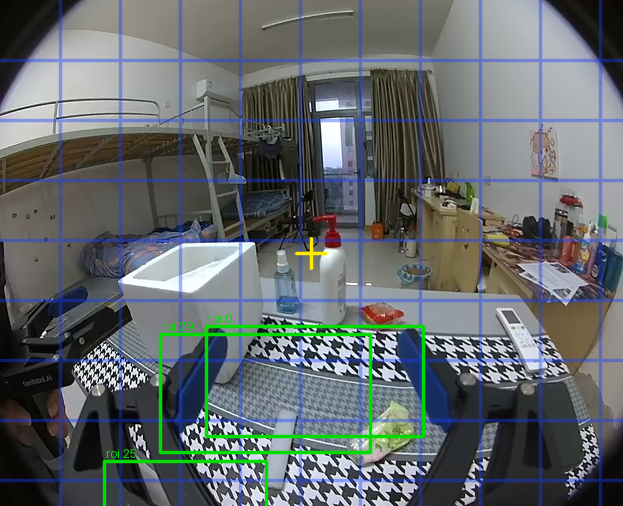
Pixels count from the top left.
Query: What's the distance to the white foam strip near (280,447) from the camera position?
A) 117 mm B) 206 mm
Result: B
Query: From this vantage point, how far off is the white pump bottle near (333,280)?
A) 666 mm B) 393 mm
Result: B
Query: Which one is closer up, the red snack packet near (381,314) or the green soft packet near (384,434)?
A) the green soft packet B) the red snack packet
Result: A
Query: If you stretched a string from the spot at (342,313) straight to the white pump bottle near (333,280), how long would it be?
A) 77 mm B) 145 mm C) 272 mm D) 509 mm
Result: A
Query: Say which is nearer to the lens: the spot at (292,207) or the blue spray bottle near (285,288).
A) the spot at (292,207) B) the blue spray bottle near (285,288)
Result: B
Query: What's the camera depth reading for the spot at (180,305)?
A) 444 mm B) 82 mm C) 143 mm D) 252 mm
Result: D
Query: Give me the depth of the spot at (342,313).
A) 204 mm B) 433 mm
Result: B
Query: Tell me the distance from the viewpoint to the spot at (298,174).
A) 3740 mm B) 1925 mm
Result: A
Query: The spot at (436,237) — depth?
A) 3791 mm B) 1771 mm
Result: B
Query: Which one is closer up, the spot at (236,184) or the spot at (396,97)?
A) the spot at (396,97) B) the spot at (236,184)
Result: B
